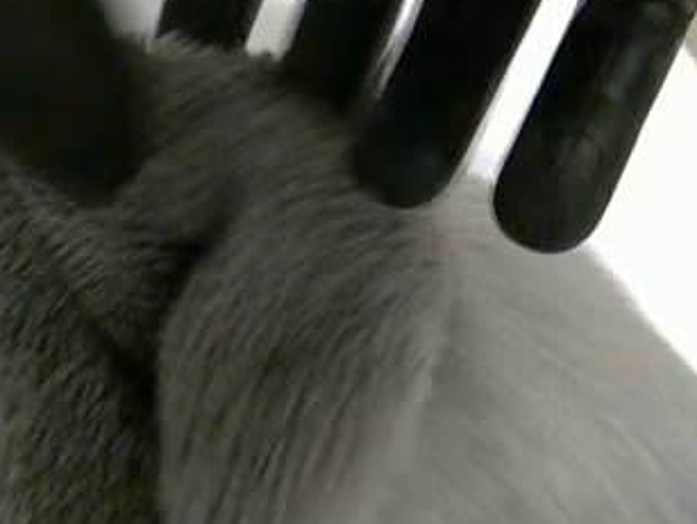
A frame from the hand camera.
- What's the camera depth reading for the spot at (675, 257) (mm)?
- 509 mm
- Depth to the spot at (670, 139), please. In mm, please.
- 605 mm
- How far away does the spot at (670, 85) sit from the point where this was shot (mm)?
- 684 mm
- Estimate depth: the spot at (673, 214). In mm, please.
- 539 mm
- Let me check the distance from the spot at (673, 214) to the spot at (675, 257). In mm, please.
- 40 mm
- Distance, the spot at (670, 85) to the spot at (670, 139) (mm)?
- 98 mm
